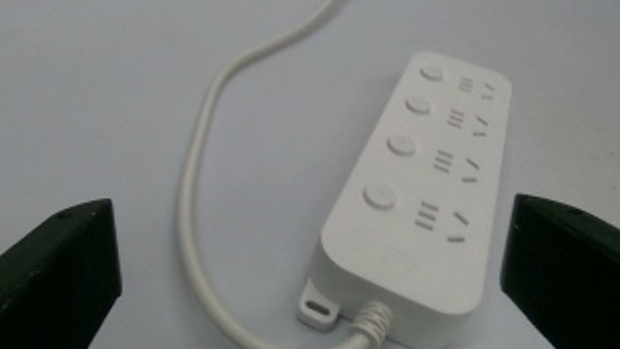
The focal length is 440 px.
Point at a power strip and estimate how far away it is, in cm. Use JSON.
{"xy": [408, 227], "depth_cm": 18.8}
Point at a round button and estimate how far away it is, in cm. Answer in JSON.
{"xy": [378, 193], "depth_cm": 19.8}
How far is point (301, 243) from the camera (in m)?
0.216
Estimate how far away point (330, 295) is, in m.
0.182
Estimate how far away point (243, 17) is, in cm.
37.7
